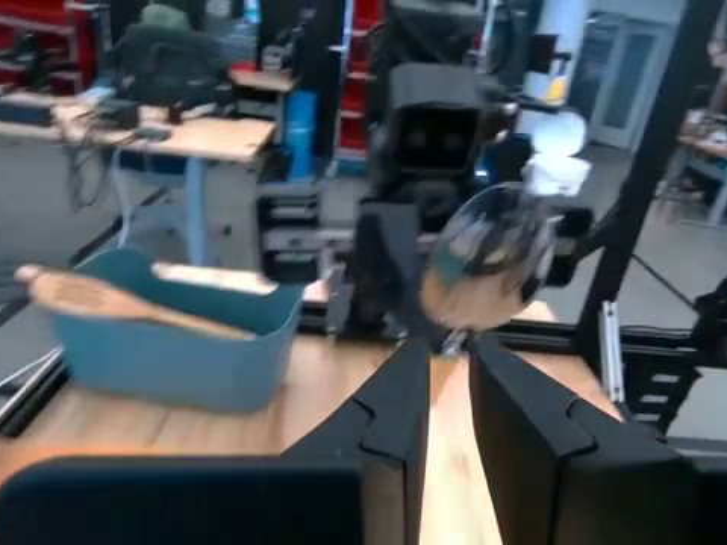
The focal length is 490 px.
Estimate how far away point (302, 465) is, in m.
0.035
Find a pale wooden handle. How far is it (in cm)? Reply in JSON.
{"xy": [164, 315], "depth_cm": 59.3}
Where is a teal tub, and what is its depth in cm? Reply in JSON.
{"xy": [153, 362], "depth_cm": 54.0}
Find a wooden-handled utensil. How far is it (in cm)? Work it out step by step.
Position in the image: (73, 294)
Endpoints: (28, 285), (239, 328)
Size in pixels = sqrt((239 - 28)^2 + (328 - 285)^2) = 215 px
Physical size: about 25.1 cm
Depth = focal length * physical size / size in pixels = 490 * 25.1 / 215 = 57.2 cm
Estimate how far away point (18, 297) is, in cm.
222.7
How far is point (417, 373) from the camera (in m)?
0.085
